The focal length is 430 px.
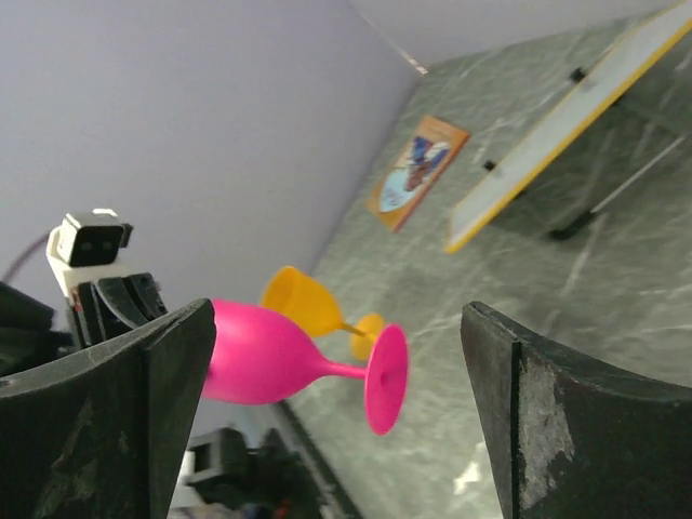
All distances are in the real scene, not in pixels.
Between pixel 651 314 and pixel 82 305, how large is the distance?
479 millimetres

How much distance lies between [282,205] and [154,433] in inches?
29.46

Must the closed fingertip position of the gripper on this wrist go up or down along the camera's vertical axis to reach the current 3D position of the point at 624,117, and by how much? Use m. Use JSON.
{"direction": "up", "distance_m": 0.173}

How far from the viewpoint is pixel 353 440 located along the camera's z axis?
0.570 meters

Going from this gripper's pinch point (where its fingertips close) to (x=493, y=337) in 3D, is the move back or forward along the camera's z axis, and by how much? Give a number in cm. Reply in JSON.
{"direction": "back", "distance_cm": 3.4}

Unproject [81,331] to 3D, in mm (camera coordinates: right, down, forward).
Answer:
(-224, 62, 346)

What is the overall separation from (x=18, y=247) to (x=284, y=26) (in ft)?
1.866

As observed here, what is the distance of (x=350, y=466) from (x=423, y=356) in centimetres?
17.4

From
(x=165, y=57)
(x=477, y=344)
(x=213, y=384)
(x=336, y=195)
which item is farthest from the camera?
(x=336, y=195)

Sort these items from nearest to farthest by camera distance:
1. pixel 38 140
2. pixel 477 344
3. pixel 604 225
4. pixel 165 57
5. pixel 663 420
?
pixel 663 420
pixel 477 344
pixel 604 225
pixel 38 140
pixel 165 57

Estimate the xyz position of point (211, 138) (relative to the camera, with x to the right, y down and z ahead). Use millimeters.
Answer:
(-250, -206, 742)

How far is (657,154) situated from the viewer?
42.4 cm

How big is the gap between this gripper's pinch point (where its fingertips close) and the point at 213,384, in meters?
0.211

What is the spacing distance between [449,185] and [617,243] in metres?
0.281

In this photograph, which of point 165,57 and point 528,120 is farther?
point 165,57

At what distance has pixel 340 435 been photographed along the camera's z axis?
0.595m

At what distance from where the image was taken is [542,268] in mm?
468

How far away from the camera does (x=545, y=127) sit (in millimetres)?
470

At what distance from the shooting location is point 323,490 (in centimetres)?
56.3

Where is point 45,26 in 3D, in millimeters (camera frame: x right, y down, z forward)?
(-440, -329, 602)

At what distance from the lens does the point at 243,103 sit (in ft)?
2.475

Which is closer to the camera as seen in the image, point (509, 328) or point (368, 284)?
point (509, 328)

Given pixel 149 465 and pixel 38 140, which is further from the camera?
pixel 38 140

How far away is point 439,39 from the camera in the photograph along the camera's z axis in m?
0.782

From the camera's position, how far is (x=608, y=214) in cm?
43.6

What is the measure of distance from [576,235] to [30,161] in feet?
2.467

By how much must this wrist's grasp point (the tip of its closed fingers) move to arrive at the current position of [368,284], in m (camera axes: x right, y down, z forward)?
(0.026, 0.030, 0.551)
